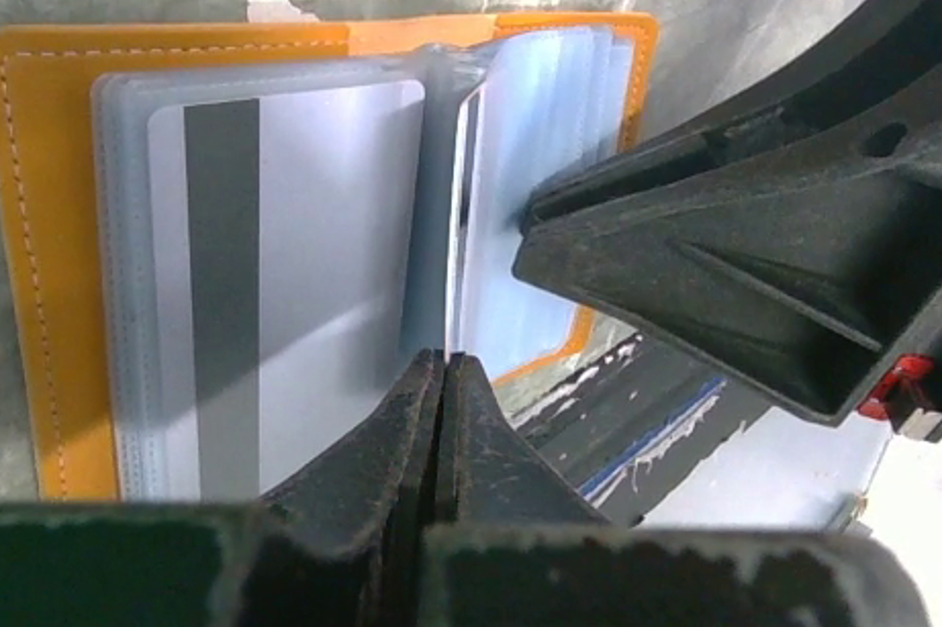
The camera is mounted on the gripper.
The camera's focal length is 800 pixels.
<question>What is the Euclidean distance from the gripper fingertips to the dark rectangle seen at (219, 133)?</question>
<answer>about 6.3 centimetres</answer>
